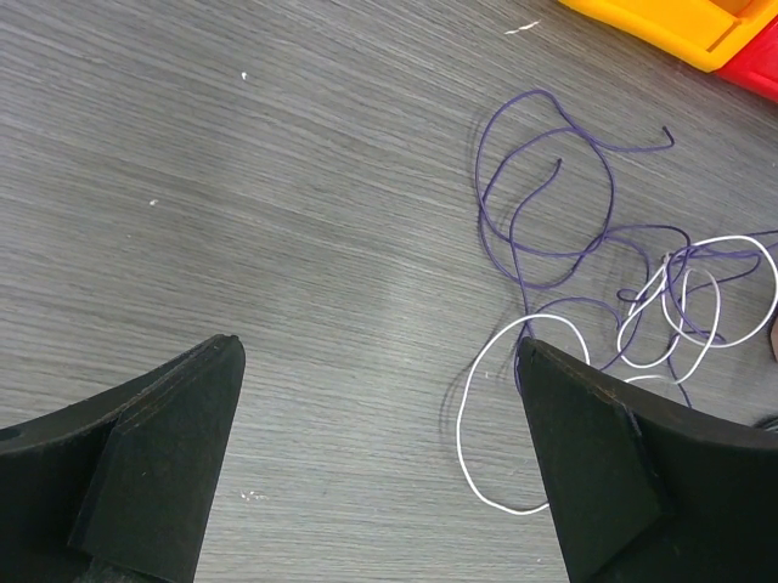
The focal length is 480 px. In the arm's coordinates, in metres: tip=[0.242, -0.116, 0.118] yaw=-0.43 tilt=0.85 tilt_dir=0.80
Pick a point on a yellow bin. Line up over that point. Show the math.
Yellow bin: at (700, 30)
Spot straight below the gripper: (309, 313)
Offset right in the picture ≈ 0.213 m
Offset up in the picture ≈ 0.155 m
Picture right, in the arm's axes = (cos(yaw), sin(yaw)) = (cos(-0.43), sin(-0.43)) = (0.909, -0.417)
Picture up, in the arm's axes = (-sin(yaw), cos(yaw)) = (0.417, 0.909)
Move = offset right × picture right + offset up × picture up = 0.213 × (0.909, -0.417) + 0.155 × (0.417, 0.909) = (0.258, 0.052) m
New position = tip + move = (0.242, -0.116) + (0.258, 0.052) = (0.500, -0.064) m
Length of the move = √(0.258² + 0.052²) = 0.263 m
Lined up to begin with (within 0.02 m)? 0.263 ≥ 0.02, so no
